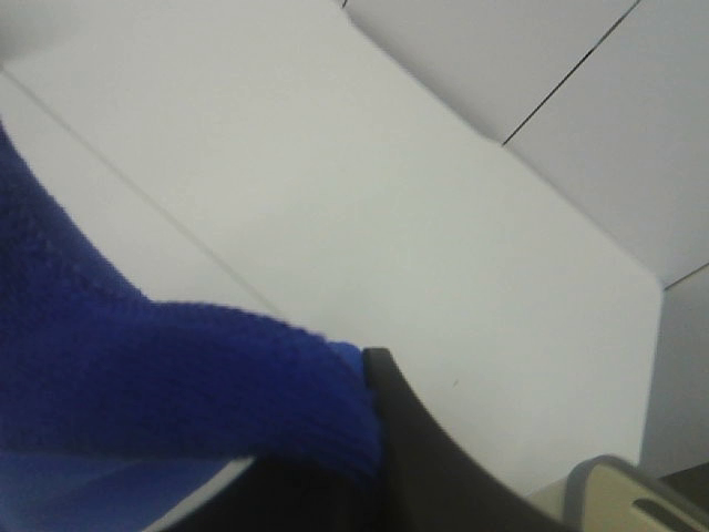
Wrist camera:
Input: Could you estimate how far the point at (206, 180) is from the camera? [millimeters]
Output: 662 mm
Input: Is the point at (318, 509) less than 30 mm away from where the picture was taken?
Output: nope
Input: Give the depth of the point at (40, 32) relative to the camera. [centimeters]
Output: 67 cm
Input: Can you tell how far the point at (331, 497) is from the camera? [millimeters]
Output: 67 mm
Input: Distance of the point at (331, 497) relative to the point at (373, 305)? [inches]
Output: 24 in
